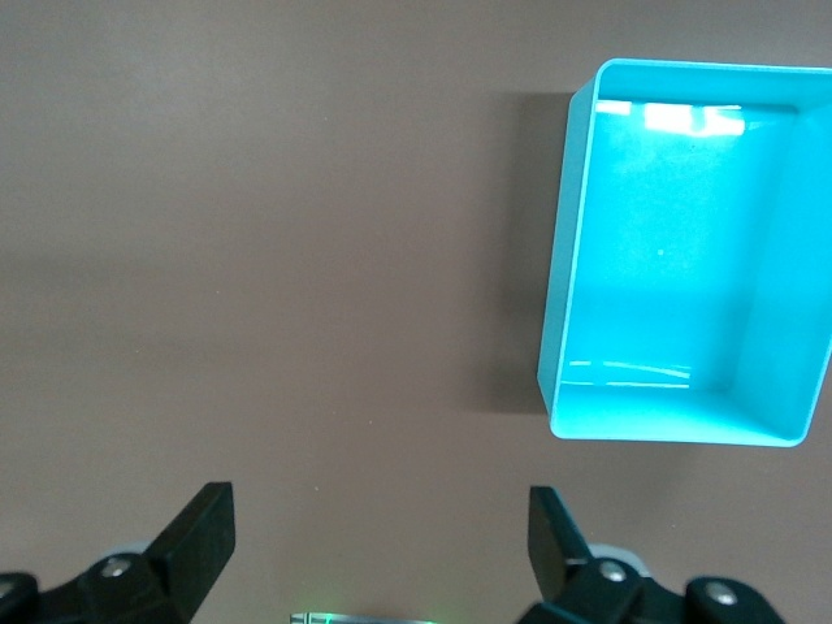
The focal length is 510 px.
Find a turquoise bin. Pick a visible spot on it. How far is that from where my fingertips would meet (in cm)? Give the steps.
Where the fingertips would meet: pixel (385, 497), depth ≈ 16.4 cm
Turquoise bin: pixel (689, 321), depth ≈ 52.9 cm
Ahead = object depth - fingertip depth = 52.9 - 16.4 = 36.5 cm
Right of the fingertips ≈ 29.7 cm
Down from the fingertips ≈ -5.2 cm
Straight-line distance = √(ahead² + right² + down²) = √(36.5² + 29.7² + (-5.2)²) = 47.3 cm
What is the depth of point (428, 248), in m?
0.51
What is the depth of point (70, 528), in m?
0.61
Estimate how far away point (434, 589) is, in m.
0.63
